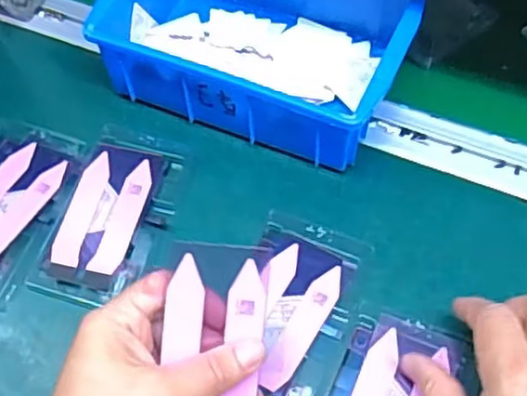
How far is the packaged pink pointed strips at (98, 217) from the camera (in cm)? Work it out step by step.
Endpoints: (133, 149), (73, 283)
Real size ≈ 9.8 cm
Size in pixels = √((133 - 73)² + (283 - 149)²) = 147 px
Focal length ≈ 670 px
Depth = focal length × real size / size in pixels = 670 × 9.8 / 147 = 44.7 cm
